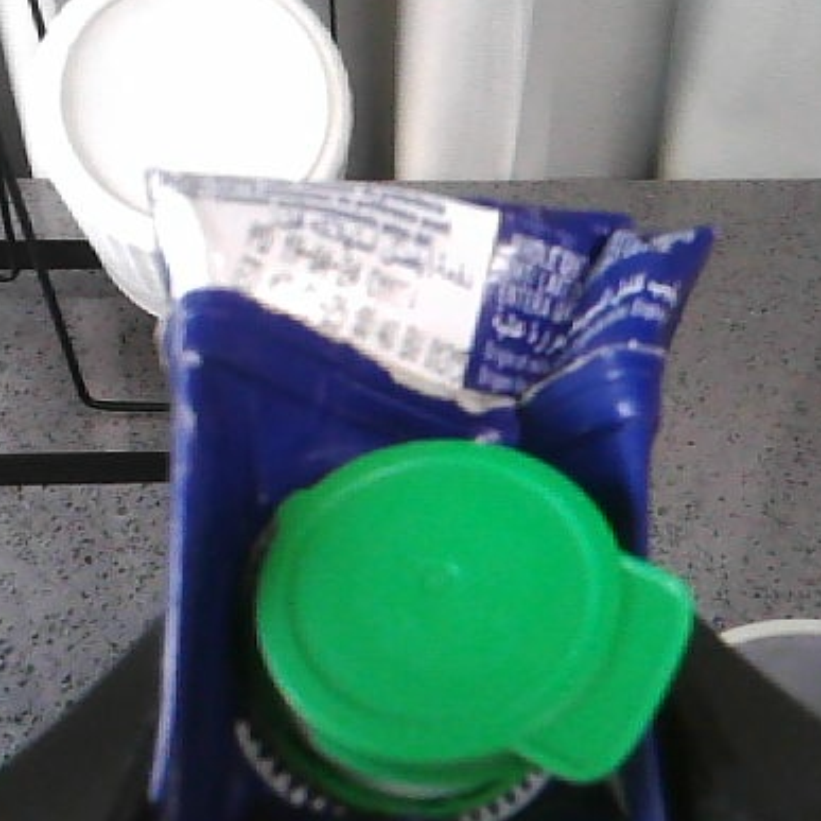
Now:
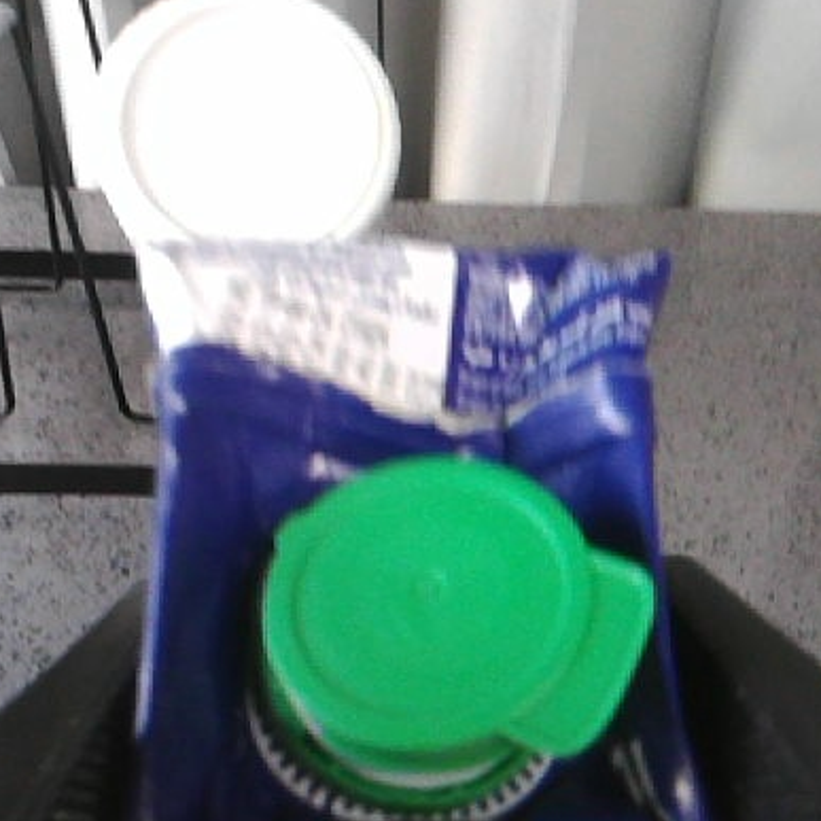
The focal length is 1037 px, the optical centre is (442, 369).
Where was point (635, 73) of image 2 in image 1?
[596, 44]
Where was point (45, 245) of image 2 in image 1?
out of view
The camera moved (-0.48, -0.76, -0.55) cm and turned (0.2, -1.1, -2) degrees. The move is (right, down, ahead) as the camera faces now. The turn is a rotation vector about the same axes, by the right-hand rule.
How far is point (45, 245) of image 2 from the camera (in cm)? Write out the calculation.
Same point in image 1: out of view, so can't triangulate
Depth ≈ 46.4 cm
